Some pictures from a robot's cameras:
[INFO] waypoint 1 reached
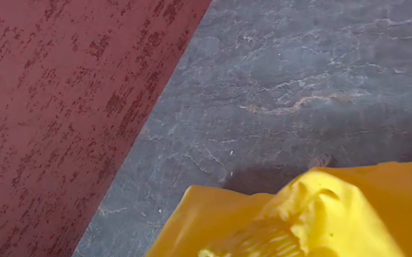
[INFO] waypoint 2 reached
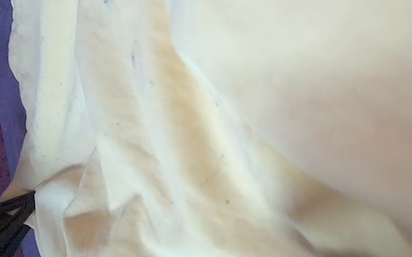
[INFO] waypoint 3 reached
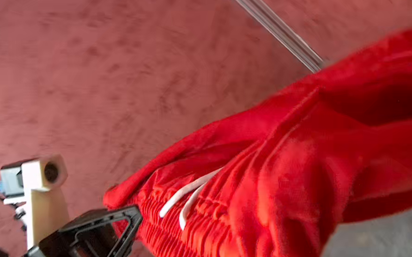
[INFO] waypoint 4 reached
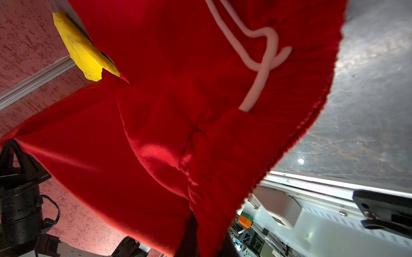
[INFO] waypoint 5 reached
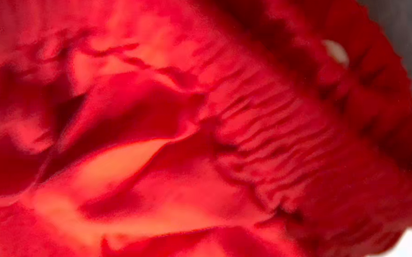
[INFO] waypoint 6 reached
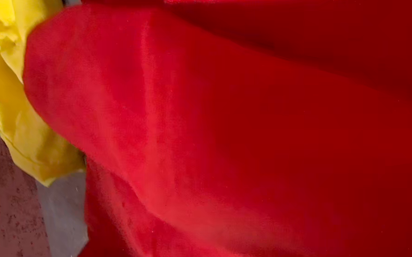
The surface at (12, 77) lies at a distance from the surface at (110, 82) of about 10.7 inches.
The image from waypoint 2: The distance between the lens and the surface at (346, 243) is 3.3 inches.
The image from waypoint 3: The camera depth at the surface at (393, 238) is 15.6 inches.
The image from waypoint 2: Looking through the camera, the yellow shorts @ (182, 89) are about 5.0 inches away.
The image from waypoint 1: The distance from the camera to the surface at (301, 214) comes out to 7.6 inches.
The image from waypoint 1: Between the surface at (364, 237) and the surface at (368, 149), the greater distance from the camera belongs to the surface at (368, 149).
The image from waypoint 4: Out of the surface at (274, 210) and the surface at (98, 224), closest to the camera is the surface at (274, 210).
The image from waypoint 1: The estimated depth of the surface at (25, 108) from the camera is 22.9 inches.
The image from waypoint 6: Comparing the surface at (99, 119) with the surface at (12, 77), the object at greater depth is the surface at (12, 77).
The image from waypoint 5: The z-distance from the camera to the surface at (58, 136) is 5.0 inches.
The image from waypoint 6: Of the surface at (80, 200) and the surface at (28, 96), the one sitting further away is the surface at (80, 200).
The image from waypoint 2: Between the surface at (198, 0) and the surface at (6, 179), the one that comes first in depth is the surface at (198, 0).
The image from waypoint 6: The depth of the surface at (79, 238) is 15.2 inches.
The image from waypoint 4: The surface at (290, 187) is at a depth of 11.7 inches.
